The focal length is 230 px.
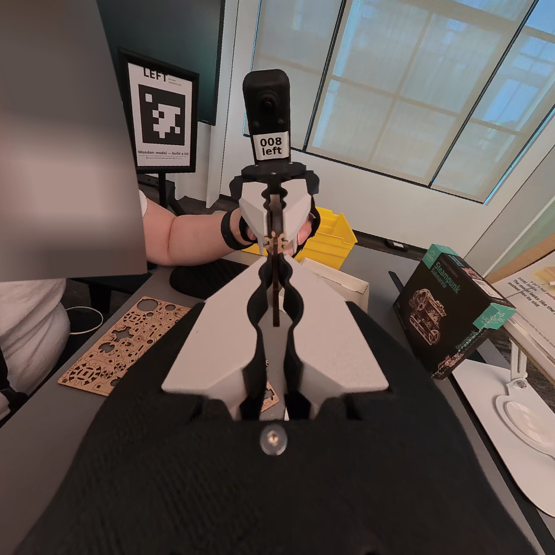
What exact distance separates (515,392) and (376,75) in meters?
2.941

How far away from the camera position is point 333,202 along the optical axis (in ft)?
9.528

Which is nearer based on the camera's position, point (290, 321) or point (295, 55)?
point (290, 321)

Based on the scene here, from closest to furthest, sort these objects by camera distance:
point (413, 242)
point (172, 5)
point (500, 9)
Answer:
1. point (172, 5)
2. point (500, 9)
3. point (413, 242)

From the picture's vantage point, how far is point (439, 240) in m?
3.073

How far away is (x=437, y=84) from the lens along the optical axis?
2296mm

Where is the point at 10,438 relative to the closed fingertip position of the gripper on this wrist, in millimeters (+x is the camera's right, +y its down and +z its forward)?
(-256, 169, 72)

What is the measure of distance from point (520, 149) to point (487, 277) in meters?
3.393

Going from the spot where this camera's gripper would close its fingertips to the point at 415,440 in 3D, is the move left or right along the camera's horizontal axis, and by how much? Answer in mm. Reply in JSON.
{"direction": "right", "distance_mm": 33}

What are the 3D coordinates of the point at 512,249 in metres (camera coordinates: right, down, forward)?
(2.771, -0.336, 2.751)

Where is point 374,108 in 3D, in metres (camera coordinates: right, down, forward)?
(1.014, -1.770, 2.435)

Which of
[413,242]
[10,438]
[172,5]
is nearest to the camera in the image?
[10,438]

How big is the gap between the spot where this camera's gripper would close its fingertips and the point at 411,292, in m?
0.454

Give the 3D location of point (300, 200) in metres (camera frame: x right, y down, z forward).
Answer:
(0.019, -0.064, 0.195)

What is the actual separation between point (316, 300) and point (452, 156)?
345.9cm

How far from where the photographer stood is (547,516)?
10.90 inches

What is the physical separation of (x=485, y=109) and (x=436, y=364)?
328.4cm

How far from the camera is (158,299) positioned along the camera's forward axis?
15.96 inches

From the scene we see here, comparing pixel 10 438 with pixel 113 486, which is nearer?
pixel 113 486

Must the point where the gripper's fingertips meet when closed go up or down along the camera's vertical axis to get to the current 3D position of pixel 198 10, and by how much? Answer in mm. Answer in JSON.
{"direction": "up", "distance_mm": 1188}

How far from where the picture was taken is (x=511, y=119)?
239.5cm

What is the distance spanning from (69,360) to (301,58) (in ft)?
9.935

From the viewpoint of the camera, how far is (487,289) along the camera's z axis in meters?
0.341

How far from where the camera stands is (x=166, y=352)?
2.93 inches

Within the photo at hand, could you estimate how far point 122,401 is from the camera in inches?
2.42

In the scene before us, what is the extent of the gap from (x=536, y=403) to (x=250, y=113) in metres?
0.643

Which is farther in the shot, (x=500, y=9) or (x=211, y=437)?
(x=500, y=9)
